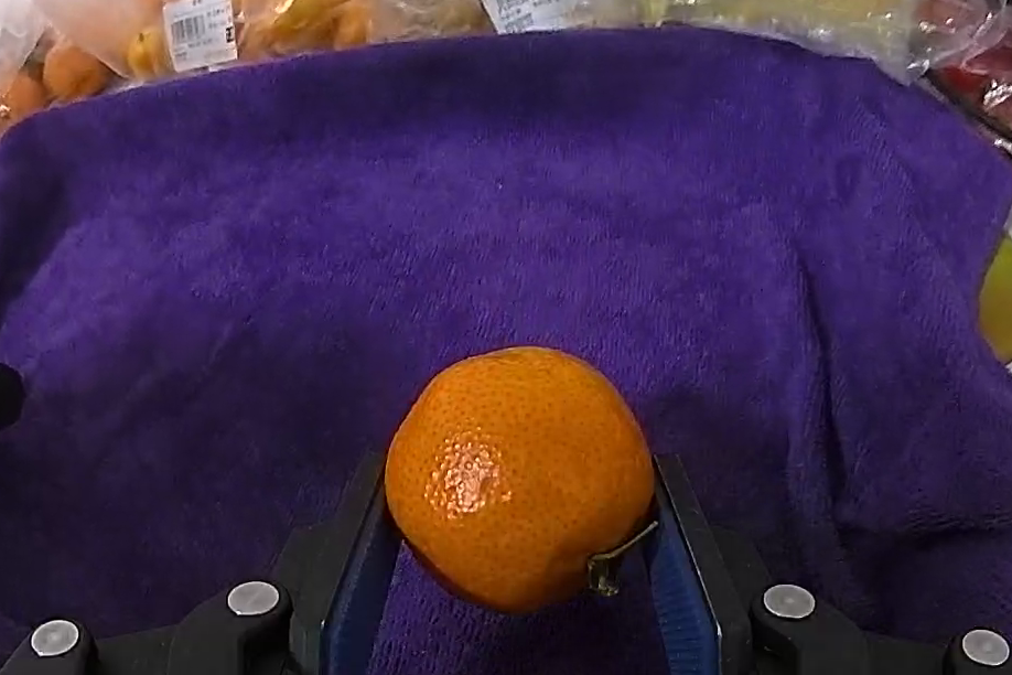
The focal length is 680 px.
> How far from the camera would you say the orange at pixel <517, 465> is? No need to be exact.
9 cm
> What's the as-the-crow-flies distance from the purple towel at pixel <223, 277> to the orange at pixel <517, 465>? No need to be exact.
15 cm
> Planning a pinch grasp on the orange at pixel <517, 465>: how wide is it? No need to be exact.
4 cm
> What's the distance from my viewpoint to the purple towel? No need to be exact.
20 cm
